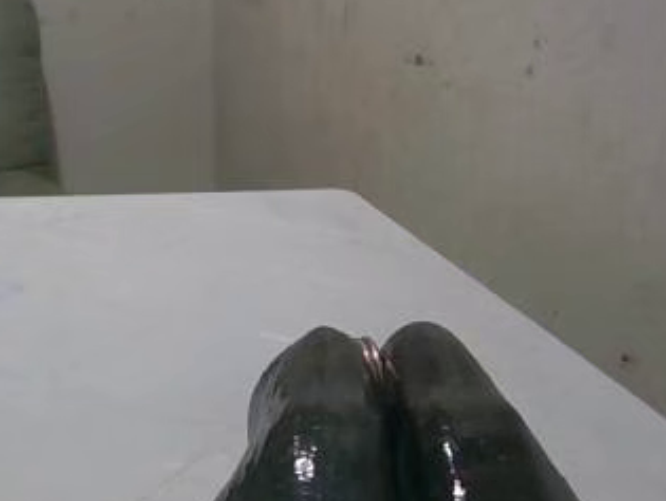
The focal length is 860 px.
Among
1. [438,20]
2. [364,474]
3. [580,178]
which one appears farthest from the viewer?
[438,20]

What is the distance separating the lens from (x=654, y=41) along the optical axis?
63.0 cm

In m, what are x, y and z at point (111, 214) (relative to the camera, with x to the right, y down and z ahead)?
(-0.214, -0.035, 0.825)

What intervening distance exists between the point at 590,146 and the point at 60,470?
505mm

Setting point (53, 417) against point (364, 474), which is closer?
point (364, 474)

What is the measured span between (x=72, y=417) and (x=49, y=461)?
0.128 ft

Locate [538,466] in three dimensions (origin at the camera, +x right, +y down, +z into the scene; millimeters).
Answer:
(17, 18, 71)

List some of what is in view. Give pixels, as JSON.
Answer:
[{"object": "metal ring", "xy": [368, 360]}]

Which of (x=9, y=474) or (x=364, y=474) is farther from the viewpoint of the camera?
(x=9, y=474)

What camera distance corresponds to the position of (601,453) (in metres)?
0.394

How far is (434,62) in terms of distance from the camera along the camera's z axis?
91.2cm

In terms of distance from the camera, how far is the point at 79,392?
417mm

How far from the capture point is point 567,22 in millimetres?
725

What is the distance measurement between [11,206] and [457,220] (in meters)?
0.444

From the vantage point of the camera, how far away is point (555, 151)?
29.25 inches

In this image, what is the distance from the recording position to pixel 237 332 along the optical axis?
0.503 m

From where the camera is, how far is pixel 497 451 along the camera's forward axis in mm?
71

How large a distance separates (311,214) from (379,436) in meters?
0.721
